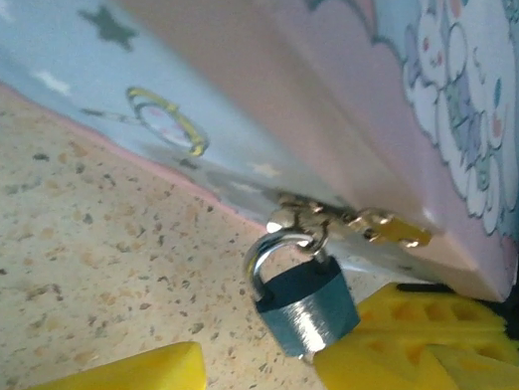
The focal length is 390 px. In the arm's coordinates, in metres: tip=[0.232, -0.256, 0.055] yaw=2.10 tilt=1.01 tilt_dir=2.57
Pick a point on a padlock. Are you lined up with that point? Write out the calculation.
Padlock: pixel (301, 303)
Where the gripper would land if it went straight down: (191, 325)
Error right in the image ≈ -0.001 m
Error up in the image ≈ 0.014 m
Image right, in the arm's axes = (cos(yaw), sin(yaw)) = (cos(2.10), sin(2.10)) = (-0.505, 0.863)
Image up, in the arm's axes = (-sin(yaw), cos(yaw)) = (-0.863, -0.505)
Move = error right · image right + error up · image up = -0.001 · (-0.505, 0.863) + 0.014 · (-0.863, -0.505) = (-0.012, -0.008) m
Goal = tip + move = (0.232, -0.256) + (-0.012, -0.008) = (0.220, -0.264) m
Distance to move = √((-0.012)² + (-0.008)²) = 0.014 m
Lined up (within 0.02 m)? 0.014 < 0.02, so yes
